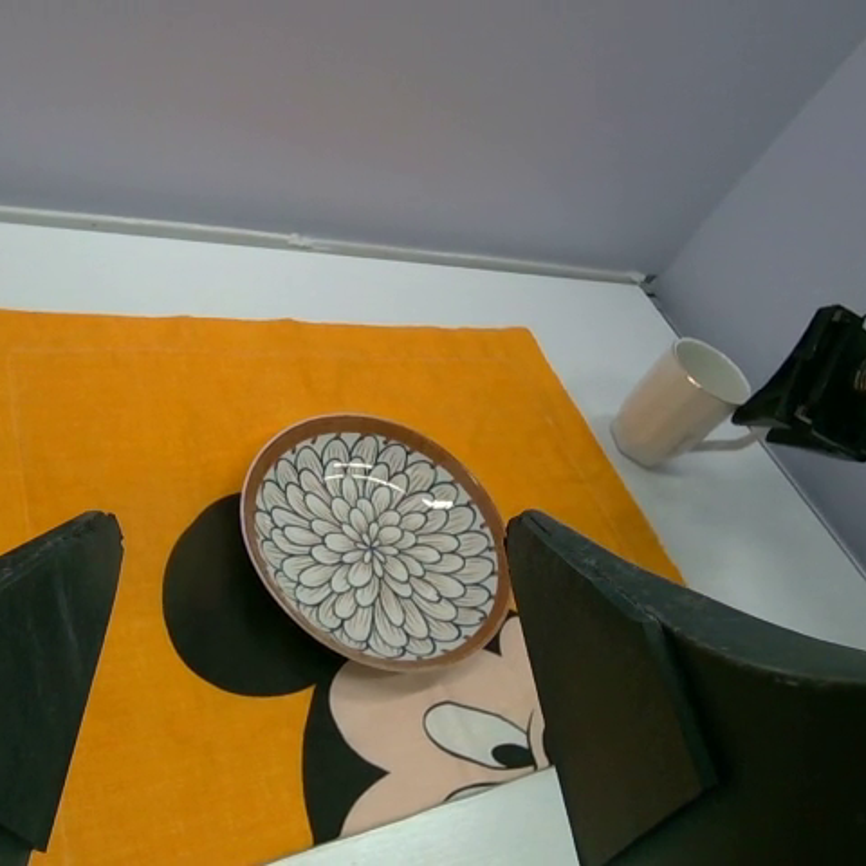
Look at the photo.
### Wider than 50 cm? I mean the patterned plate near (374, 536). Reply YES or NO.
NO

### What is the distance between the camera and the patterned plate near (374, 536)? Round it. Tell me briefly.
In this image, the depth of the patterned plate near (374, 536) is roughly 52 cm.

